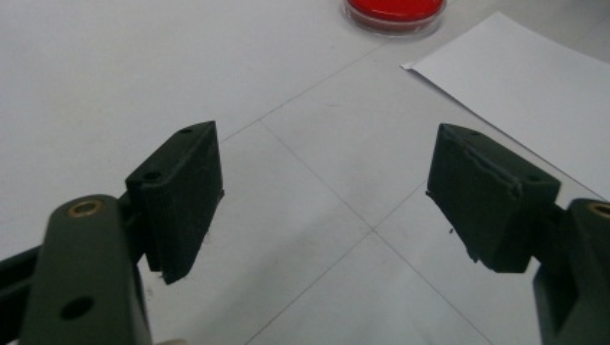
<question>How far does point column 35, row 170 lie from the point of view of this shot?</question>
<answer>~0.165 m</answer>
<question>i need the depth for point column 196, row 306</question>
<answer>~0.129 m</answer>
<question>Give the depth of point column 394, row 194 relative to the camera.</question>
<answer>~0.159 m</answer>
<question>Let me know the depth of point column 383, row 33.</question>
<answer>~0.232 m</answer>
<question>Looking at this photo, is point column 223, row 76 or point column 291, row 275 farther from where the picture was taken?</question>
<answer>Point column 223, row 76</answer>
<question>Camera distance of point column 530, row 301?</question>
<answer>~0.132 m</answer>
<question>How far do you reckon point column 291, row 275 is from point column 223, row 76?</question>
<answer>~0.138 m</answer>
<question>Not the pixel distance, the real one: how far is point column 530, row 301 from point column 383, row 33?</question>
<answer>~0.191 m</answer>
